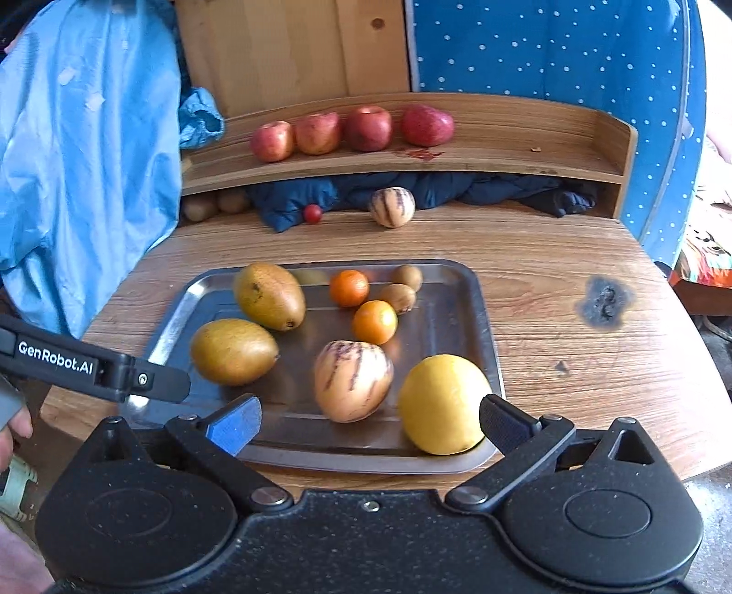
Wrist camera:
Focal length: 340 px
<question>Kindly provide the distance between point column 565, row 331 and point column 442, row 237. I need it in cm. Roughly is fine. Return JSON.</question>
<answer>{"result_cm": 17}</answer>
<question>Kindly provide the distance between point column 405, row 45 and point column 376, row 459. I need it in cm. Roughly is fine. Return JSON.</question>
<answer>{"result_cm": 48}</answer>
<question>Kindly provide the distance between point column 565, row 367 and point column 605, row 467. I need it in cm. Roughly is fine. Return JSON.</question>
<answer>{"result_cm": 20}</answer>
